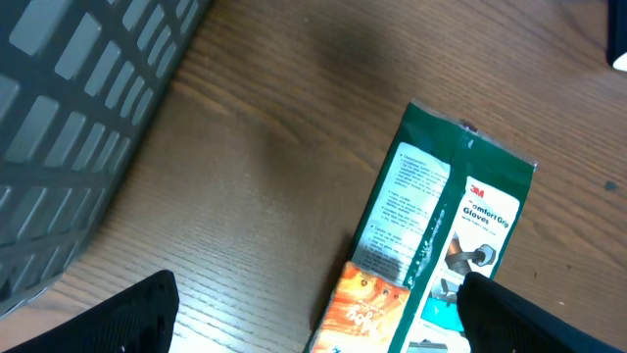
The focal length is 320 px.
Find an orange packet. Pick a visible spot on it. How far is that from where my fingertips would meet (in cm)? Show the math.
Where the fingertips would meet: pixel (311, 290), depth ~ 9.5 cm
Orange packet: pixel (368, 300), depth ~ 23.4 cm
Forward = object depth - fingertip depth = 23.4 - 9.5 = 13.9 cm
Right of the fingertips ~ 4.0 cm
Down from the fingertips ~ 5.7 cm
Total distance = sqrt(forward**2 + right**2 + down**2) = sqrt(13.9**2 + 4.0**2 + 5.7**2) = 15.5 cm
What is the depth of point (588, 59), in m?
0.334
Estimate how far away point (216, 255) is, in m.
0.260
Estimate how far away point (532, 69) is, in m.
0.322
